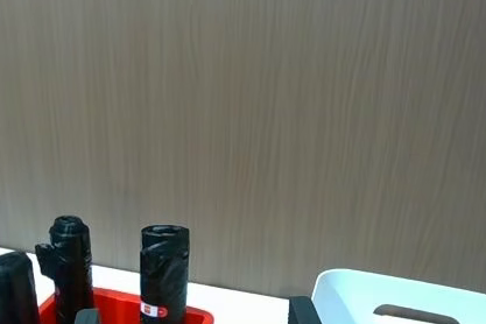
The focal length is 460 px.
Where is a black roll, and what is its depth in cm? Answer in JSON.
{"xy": [164, 254], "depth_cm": 41.6}
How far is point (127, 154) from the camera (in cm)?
63.1
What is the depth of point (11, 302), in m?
0.362
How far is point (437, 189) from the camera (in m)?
0.521
